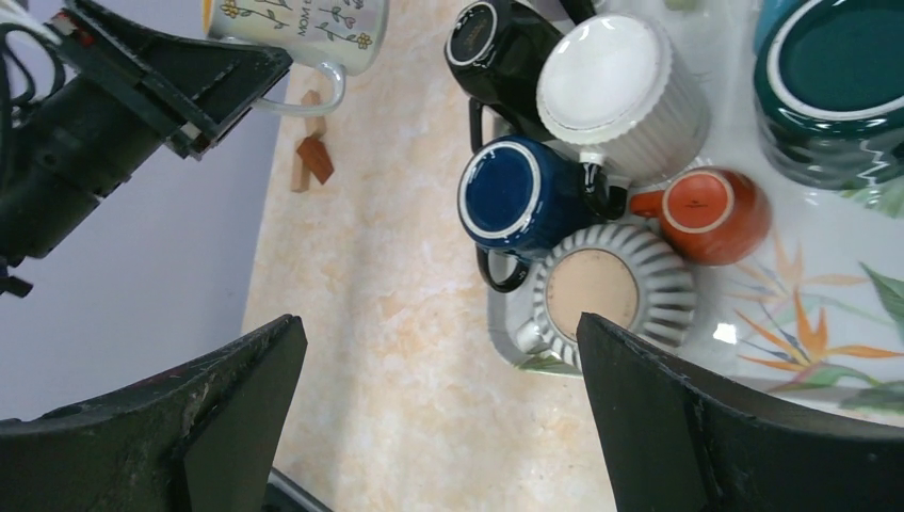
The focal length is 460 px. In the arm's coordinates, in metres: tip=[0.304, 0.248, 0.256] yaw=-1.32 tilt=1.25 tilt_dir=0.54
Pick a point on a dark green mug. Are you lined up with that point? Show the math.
Dark green mug: pixel (829, 61)
Going straight down, the gripper lands at: (657, 358)
Error right in the picture ~ 0.120 m
Error up in the picture ~ 0.128 m
Picture right, in the arm's axes = (cos(yaw), sin(yaw)) = (cos(-1.32), sin(-1.32)) = (0.248, -0.969)
Picture up, in the arm's axes = (-sin(yaw), cos(yaw)) = (0.969, 0.248)
Move = error right * picture right + error up * picture up = 0.120 * (0.248, -0.969) + 0.128 * (0.969, 0.248) = (0.154, -0.085) m
Target = tip + move = (0.304, 0.248) + (0.154, -0.085) = (0.458, 0.163) m
Length of the move = sqrt(0.154**2 + (-0.085)**2) = 0.176 m
Lined up (within 0.02 m)? 0.176 >= 0.02, so no
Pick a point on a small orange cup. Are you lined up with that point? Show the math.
Small orange cup: pixel (710, 208)
Going straight down, the gripper lands at: (657, 358)
Error right in the picture ~ 0.056 m
Error up in the picture ~ 0.081 m
Picture right, in the arm's axes = (cos(yaw), sin(yaw)) = (cos(-1.32), sin(-1.32)) = (0.248, -0.969)
Picture up, in the arm's axes = (-sin(yaw), cos(yaw)) = (0.969, 0.248)
Move = error right * picture right + error up * picture up = 0.056 * (0.248, -0.969) + 0.081 * (0.969, 0.248) = (0.092, -0.034) m
Target = tip + move = (0.304, 0.248) + (0.092, -0.034) = (0.396, 0.214) m
Length of the move = sqrt(0.092**2 + (-0.034)**2) = 0.098 m
Lined up (within 0.02 m)? 0.098 >= 0.02, so no
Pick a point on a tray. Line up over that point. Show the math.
Tray: pixel (798, 322)
Going straight down, the gripper lands at: (657, 358)
Error right in the picture ~ 0.085 m
Error up in the picture ~ 0.018 m
Picture right, in the arm's axes = (cos(yaw), sin(yaw)) = (cos(-1.32), sin(-1.32)) = (0.248, -0.969)
Picture up, in the arm's axes = (-sin(yaw), cos(yaw)) = (0.969, 0.248)
Move = error right * picture right + error up * picture up = 0.085 * (0.248, -0.969) + 0.018 * (0.969, 0.248) = (0.039, -0.078) m
Target = tip + move = (0.304, 0.248) + (0.039, -0.078) = (0.343, 0.170) m
Length of the move = sqrt(0.039**2 + (-0.078)**2) = 0.087 m
Lined up before moving (within 0.02 m)? 0.087 >= 0.02, so no
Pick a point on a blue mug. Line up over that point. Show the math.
Blue mug: pixel (522, 207)
Going straight down, the gripper lands at: (657, 358)
Error right in the picture ~ -0.049 m
Error up in the picture ~ 0.097 m
Picture right, in the arm's axes = (cos(yaw), sin(yaw)) = (cos(-1.32), sin(-1.32)) = (0.248, -0.969)
Picture up, in the arm's axes = (-sin(yaw), cos(yaw)) = (0.969, 0.248)
Move = error right * picture right + error up * picture up = -0.049 * (0.248, -0.969) + 0.097 * (0.969, 0.248) = (0.082, 0.072) m
Target = tip + move = (0.304, 0.248) + (0.082, 0.072) = (0.386, 0.320) m
Length of the move = sqrt(0.082**2 + 0.072**2) = 0.109 m
Lined up before moving (within 0.02 m)? 0.109 >= 0.02, so no
